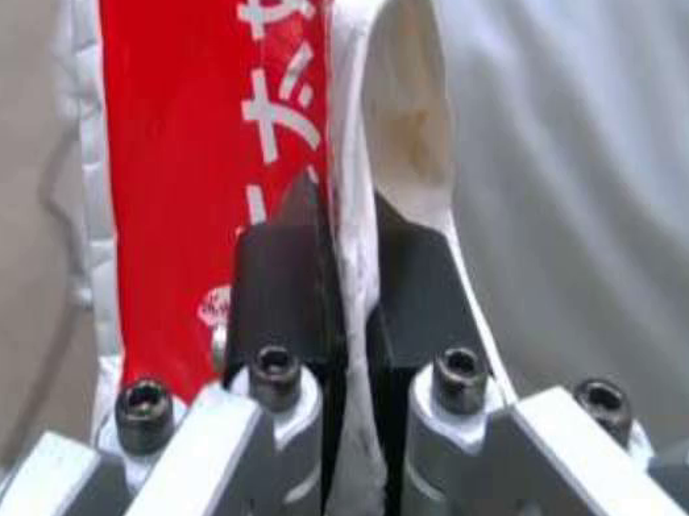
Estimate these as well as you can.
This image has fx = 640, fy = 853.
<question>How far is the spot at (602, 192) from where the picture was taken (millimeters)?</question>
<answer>about 322 mm</answer>
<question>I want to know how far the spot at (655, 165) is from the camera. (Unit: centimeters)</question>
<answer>about 30.1 cm</answer>
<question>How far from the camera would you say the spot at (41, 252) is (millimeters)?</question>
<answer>about 985 mm</answer>
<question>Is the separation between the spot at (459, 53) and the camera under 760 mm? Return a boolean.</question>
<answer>true</answer>
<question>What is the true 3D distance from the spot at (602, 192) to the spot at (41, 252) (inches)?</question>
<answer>about 35.5 in</answer>
